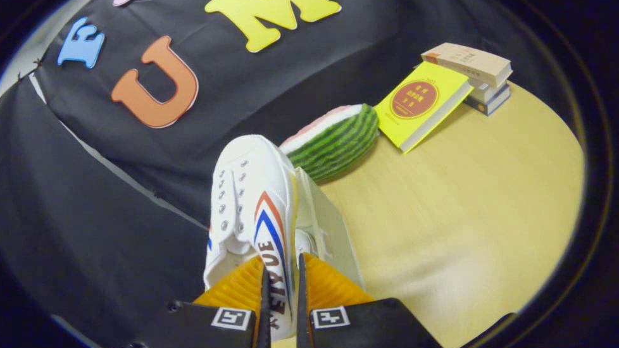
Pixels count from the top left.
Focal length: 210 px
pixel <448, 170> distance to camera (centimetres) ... 35.8
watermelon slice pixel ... <335, 141>
